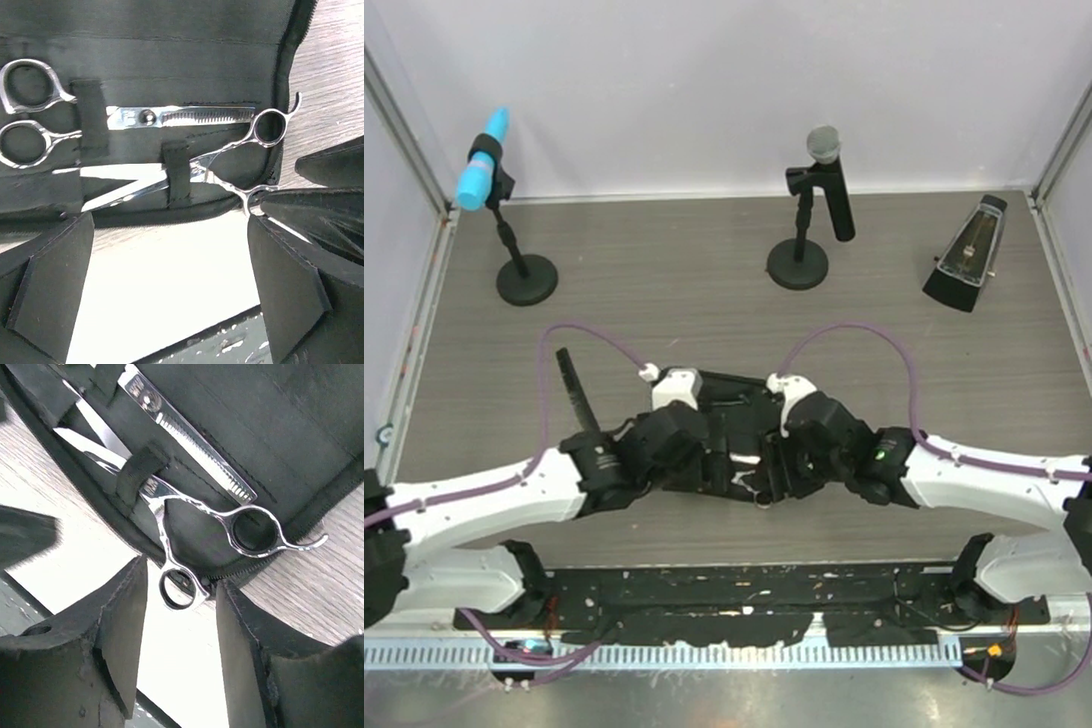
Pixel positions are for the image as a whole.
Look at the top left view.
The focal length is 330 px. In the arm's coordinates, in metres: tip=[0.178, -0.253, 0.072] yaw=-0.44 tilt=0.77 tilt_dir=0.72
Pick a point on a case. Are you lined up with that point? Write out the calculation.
Case: pixel (104, 38)
Where the gripper would land if it went straight down: (138, 198)
Gap right in the image ≈ -0.016 m
Gap up in the image ≈ 0.091 m
Image right, in the arm's axes = (cos(yaw), sin(yaw)) = (cos(-0.44), sin(-0.44)) = (0.905, -0.426)
Image up, in the arm's axes = (-sin(yaw), cos(yaw)) = (0.426, 0.905)
Move = gap right * image right + gap up * image up = -0.016 * (0.905, -0.426) + 0.091 * (0.426, 0.905) = (0.024, 0.089) m
Target = tip + move = (0.178, -0.253) + (0.024, 0.089) = (0.202, -0.164) m
Distance to move = sqrt(0.024^2 + 0.089^2) = 0.092 m
Lined up (within 0.02 m)? 0.092 >= 0.02, so no
